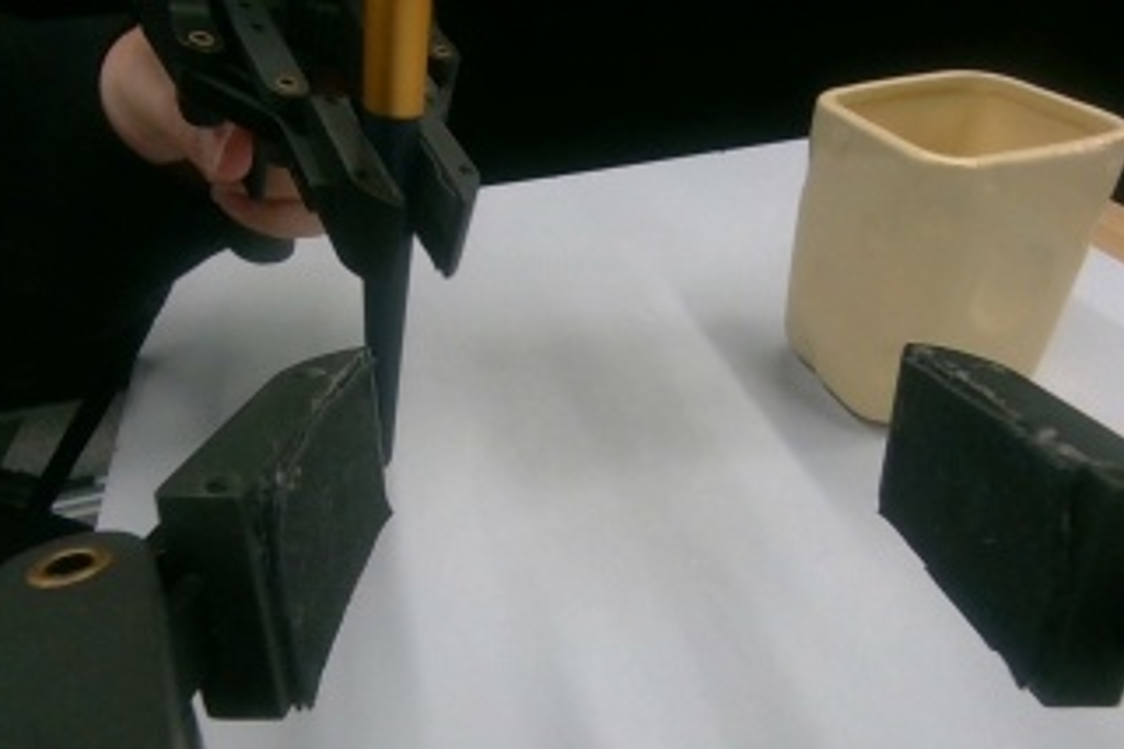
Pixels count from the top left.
With the gripper opened to 200 mm, will the cup fit between the fingers? Write 1 for yes and 0 for no.
1
Length of the cup (longest side)?
140 mm
Quick one: depth of the cup?
228 mm
